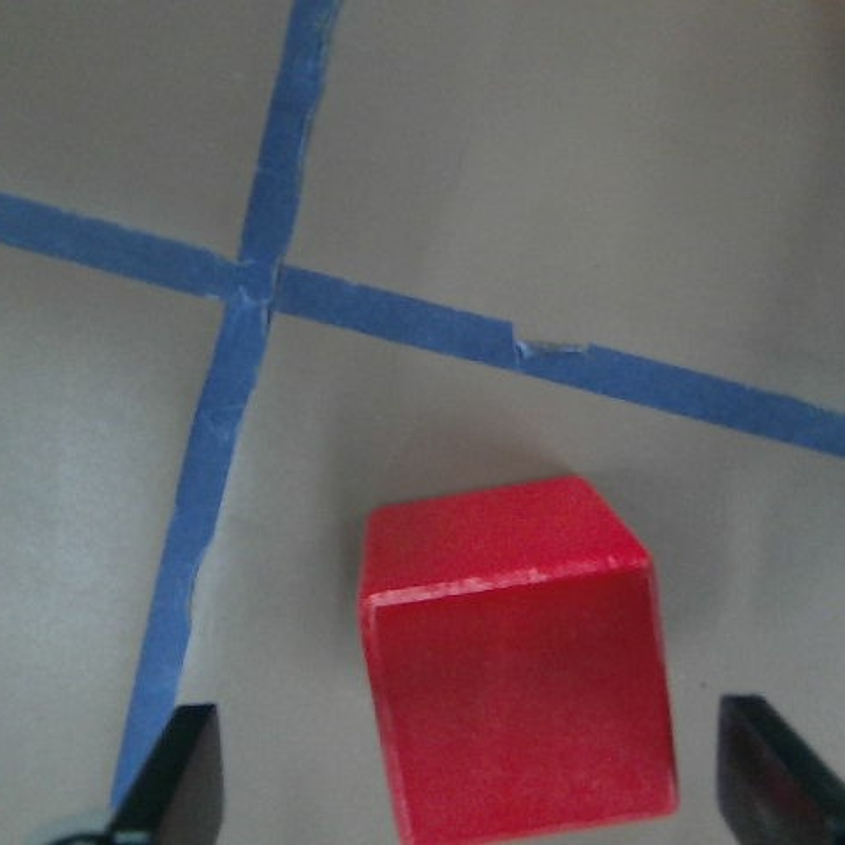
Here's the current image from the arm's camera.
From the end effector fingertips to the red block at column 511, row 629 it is 4 centimeters.
